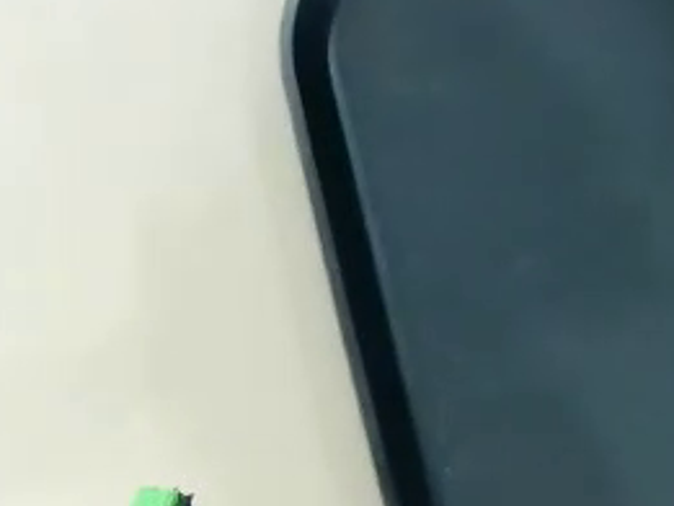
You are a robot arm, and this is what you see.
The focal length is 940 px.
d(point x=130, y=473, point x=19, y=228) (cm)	9
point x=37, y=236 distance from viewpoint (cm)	31
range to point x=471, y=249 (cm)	29
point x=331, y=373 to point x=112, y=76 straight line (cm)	13
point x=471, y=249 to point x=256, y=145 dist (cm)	8
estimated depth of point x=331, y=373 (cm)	29
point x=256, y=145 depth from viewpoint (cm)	30
